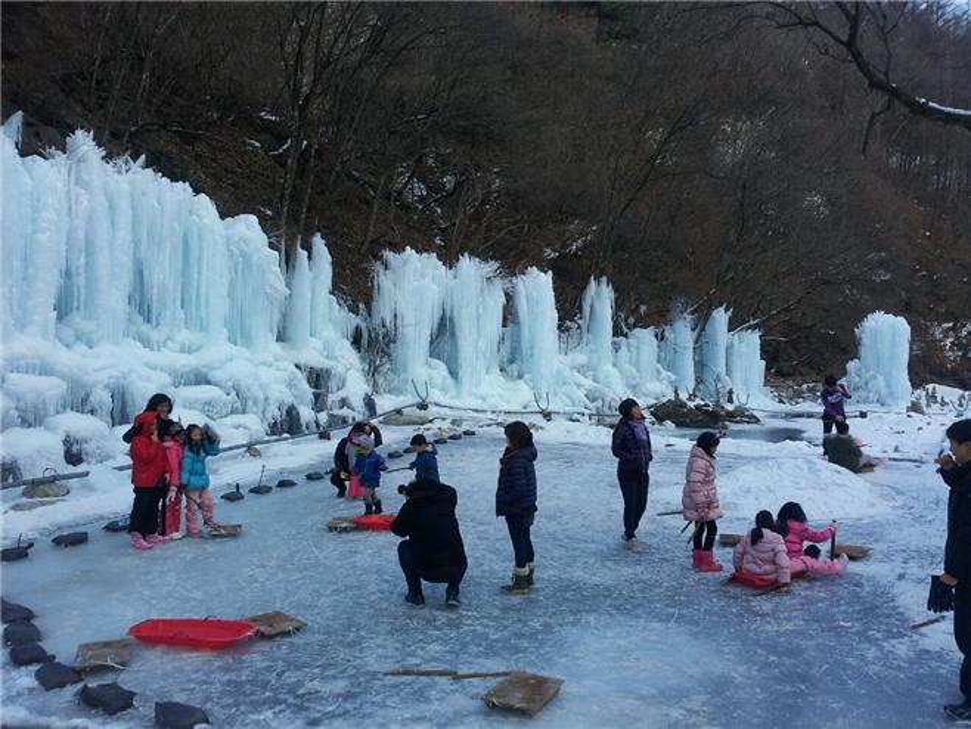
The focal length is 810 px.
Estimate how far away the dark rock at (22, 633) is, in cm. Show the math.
Opposite edges: (2, 635), (40, 630)
Real span: about 22.4 cm
Span in pixels = sqrt((40 - 2)^2 + (635 - 630)^2) = 38 px
Distance = focal length * real span / span in pixels = 810 * 22.4 / 38 = 477.5 cm
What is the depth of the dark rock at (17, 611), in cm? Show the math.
Opposite edges: (0, 616), (35, 616)
Real span: about 22.7 cm
Span in pixels = 35 - 0 = 35 px
Distance = focal length * real span / span in pixels = 810 * 22.7 / 35 = 525.3 cm
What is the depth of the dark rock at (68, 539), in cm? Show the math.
Opposite edges: (51, 542), (88, 536)
Real span: about 32.4 cm
Span in pixels = sqrt((88 - 51)^2 + (542 - 536)^2) = 37 px
Distance = focal length * real span / span in pixels = 810 * 32.4 / 37 = 709.3 cm
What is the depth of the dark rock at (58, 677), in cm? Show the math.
Opposite edges: (35, 679), (76, 669)
Real span: about 21.7 cm
Span in pixels = sqrt((76 - 35)^2 + (679 - 669)^2) = 42 px
Distance = focal length * real span / span in pixels = 810 * 21.7 / 42 = 418.5 cm
